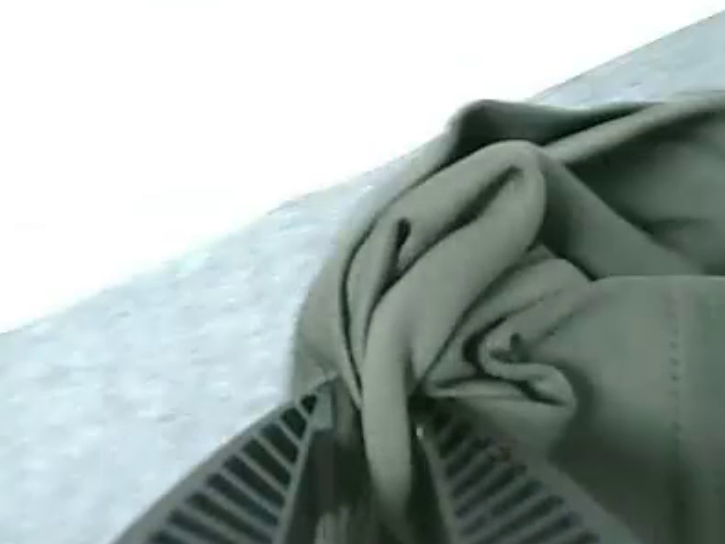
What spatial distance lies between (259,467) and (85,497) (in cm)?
40.7

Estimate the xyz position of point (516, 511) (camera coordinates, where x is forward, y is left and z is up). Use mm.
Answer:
(99, -18, -29)

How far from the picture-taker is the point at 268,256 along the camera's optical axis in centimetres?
53.3

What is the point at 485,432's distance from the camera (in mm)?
116

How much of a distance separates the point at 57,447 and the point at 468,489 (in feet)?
1.498

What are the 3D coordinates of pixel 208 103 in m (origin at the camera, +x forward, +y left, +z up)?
(0.503, 0.092, 0.100)

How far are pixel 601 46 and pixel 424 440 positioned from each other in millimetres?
447

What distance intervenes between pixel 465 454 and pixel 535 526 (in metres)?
0.019

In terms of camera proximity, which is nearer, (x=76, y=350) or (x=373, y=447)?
(x=373, y=447)

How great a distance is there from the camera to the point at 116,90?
19.19 inches

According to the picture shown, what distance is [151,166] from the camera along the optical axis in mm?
529

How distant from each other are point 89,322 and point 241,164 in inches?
5.82

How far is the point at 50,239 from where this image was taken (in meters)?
0.562

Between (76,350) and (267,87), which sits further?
(76,350)

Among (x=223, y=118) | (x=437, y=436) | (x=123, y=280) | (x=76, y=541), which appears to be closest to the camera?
(x=437, y=436)

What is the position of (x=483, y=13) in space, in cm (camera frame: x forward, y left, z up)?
(48.6, -7.2, 15.3)

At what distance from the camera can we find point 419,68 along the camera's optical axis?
1.660 ft

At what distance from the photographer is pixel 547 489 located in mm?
101

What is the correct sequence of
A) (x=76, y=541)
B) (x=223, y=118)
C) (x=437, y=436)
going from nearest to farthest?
(x=437, y=436) < (x=76, y=541) < (x=223, y=118)

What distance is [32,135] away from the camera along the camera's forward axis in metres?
0.502

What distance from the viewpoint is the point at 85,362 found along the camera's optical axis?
545mm

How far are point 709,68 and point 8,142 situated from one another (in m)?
0.413

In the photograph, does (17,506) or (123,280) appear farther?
(123,280)
